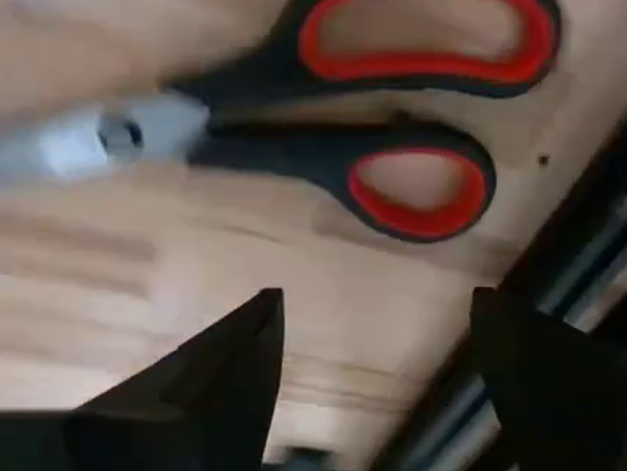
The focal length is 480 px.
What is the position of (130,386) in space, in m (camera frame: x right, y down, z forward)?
(-0.024, 0.020, 0.064)

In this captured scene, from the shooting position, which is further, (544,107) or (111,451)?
(544,107)

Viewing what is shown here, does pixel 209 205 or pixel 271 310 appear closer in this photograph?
pixel 271 310

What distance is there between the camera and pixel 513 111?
0.128m

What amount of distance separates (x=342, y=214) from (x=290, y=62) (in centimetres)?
5.0

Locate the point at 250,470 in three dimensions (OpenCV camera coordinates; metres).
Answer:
(-0.010, 0.040, 0.081)

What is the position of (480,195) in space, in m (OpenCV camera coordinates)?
(0.049, -0.012, 0.137)

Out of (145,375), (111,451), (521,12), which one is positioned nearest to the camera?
(111,451)

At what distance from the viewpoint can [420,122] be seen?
130 millimetres

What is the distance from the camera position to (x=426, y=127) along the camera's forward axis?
0.425 ft

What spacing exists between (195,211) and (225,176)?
0.051 feet

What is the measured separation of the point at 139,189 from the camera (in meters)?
0.142

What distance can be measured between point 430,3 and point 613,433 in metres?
0.099

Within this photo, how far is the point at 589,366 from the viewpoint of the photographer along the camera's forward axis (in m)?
0.066

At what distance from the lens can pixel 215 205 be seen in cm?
14.4

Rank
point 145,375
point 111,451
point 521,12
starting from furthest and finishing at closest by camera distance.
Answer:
point 521,12, point 145,375, point 111,451

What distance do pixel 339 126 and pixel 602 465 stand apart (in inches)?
3.85

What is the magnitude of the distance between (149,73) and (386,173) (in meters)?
0.069

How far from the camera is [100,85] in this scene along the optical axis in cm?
12.5

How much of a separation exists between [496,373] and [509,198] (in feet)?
0.227

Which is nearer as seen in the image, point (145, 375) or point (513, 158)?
point (145, 375)

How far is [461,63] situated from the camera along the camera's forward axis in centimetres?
11.8

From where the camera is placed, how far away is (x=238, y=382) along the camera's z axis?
0.072 metres
